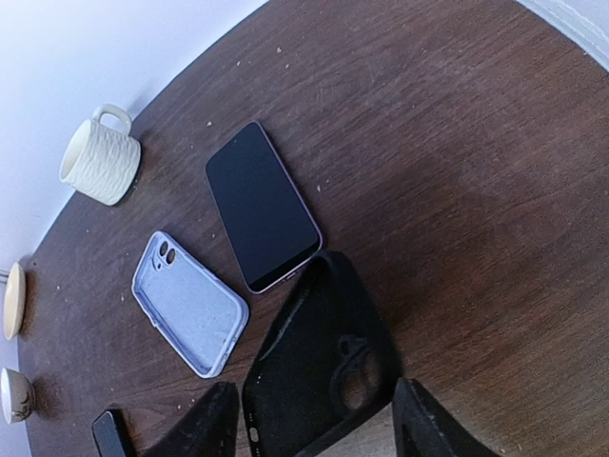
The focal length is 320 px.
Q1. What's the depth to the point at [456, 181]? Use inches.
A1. About 8 inches.

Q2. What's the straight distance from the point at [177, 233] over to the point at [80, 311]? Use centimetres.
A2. About 24 centimetres.

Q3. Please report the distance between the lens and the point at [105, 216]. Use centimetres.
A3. About 40 centimetres.

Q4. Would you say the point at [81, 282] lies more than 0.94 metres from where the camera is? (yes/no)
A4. No.

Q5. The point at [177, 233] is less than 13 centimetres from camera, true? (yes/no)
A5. No.

